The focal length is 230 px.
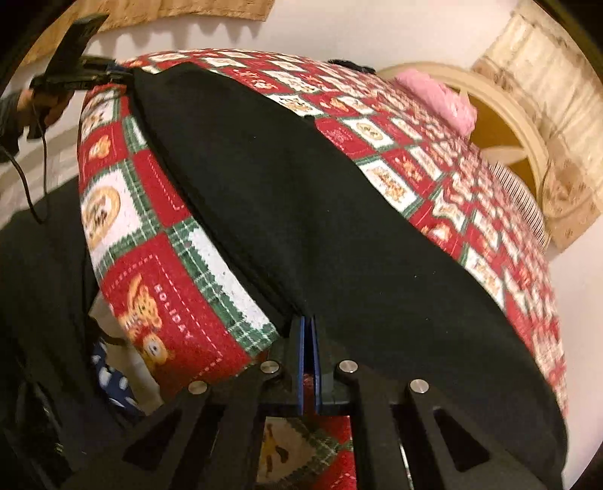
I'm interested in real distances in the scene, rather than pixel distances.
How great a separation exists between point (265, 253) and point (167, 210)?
7.5 centimetres

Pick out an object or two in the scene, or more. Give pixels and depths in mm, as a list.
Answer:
- pants (301, 210): 158 mm

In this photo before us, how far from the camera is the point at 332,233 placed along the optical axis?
0.16 metres

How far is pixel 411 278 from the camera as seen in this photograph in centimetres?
15.8

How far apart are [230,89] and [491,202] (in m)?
0.70

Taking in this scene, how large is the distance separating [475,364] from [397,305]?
88 millimetres

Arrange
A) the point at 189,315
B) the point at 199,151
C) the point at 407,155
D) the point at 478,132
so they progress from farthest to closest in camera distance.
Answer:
the point at 478,132
the point at 407,155
the point at 199,151
the point at 189,315

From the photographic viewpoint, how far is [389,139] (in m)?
0.34

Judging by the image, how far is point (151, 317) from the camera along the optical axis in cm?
10.2

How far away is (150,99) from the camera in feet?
0.54

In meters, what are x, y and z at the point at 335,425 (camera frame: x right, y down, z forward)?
(0.016, 0.087, 0.098)

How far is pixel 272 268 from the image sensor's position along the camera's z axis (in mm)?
133

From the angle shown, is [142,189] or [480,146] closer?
[142,189]

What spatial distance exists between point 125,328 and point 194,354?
0.143 ft

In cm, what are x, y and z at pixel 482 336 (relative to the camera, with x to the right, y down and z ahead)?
(14.8, 6.3, 14.2)

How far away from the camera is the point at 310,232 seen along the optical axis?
152mm

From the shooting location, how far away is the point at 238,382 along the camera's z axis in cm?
6.7

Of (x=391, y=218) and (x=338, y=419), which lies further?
(x=391, y=218)
